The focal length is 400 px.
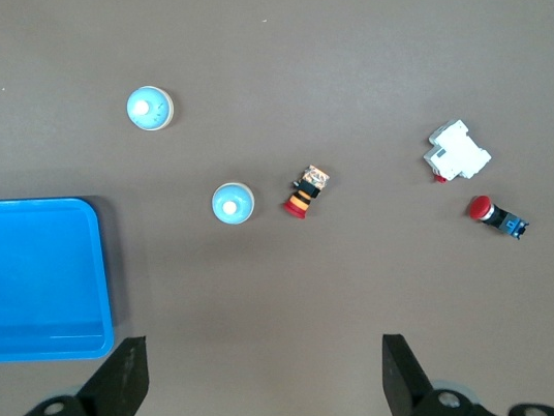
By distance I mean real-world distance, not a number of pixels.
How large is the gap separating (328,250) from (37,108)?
495mm

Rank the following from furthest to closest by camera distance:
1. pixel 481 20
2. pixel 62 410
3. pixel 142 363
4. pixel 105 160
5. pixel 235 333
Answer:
pixel 235 333, pixel 105 160, pixel 481 20, pixel 142 363, pixel 62 410

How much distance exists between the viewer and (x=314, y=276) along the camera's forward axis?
63.9cm

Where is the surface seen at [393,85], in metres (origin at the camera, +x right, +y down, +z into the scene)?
(0.170, -0.179, 0.573)

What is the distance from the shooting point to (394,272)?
630 mm

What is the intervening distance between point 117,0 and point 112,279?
1.399 feet

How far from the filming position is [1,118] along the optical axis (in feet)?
2.026

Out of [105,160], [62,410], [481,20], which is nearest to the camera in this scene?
[62,410]

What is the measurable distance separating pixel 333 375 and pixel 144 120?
503 millimetres

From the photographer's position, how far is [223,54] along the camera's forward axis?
1.900 feet

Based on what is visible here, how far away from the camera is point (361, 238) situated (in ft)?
2.040

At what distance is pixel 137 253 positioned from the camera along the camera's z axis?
64.8cm

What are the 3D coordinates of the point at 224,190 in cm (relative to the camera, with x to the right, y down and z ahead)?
(-7.5, -2.5, 58.2)

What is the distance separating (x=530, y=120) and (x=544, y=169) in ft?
0.253

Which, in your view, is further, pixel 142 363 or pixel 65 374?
pixel 65 374

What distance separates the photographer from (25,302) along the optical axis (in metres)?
0.673

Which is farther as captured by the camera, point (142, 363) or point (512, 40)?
point (512, 40)

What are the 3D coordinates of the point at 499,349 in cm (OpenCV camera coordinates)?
(36.6, 23.2, 64.5)

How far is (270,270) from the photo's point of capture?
64.1cm

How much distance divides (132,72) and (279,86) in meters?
0.219

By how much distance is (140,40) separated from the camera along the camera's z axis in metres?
0.583

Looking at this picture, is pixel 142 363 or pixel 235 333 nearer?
pixel 142 363

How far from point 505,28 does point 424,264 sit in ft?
1.198
